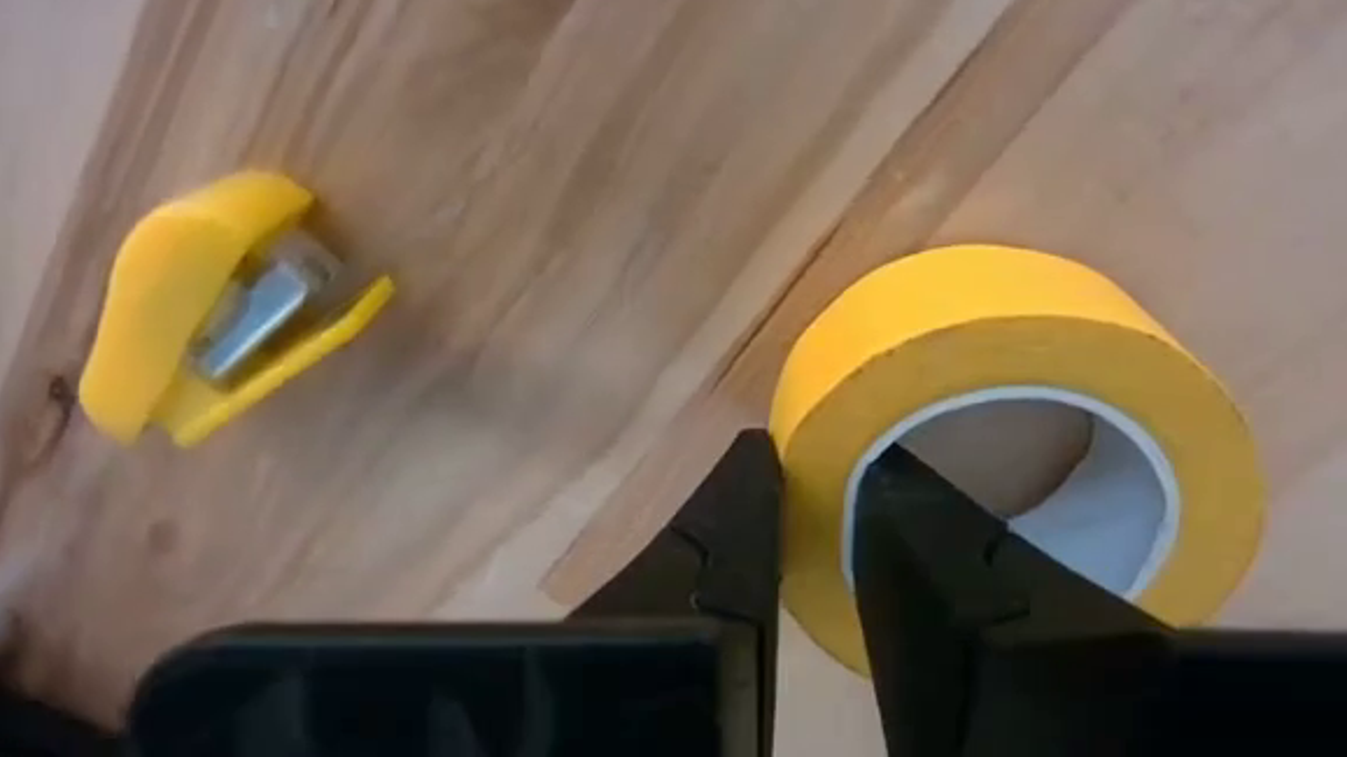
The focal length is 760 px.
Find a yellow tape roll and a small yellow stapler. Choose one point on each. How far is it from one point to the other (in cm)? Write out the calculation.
Yellow tape roll: pixel (1026, 455), depth ≈ 11.6 cm
Small yellow stapler: pixel (208, 301), depth ≈ 9.9 cm
Difference across the image ≈ 11.7 cm
Depth difference = 11.6 - 9.9 = 1.7 cm
Straight-line distance = sqrt(difference across the image^2 + depth difference^2) = sqrt(11.7^2 + 1.7^2) = 11.8 cm
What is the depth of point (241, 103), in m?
0.103
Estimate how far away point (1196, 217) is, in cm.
11.9
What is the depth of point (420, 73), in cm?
10.3
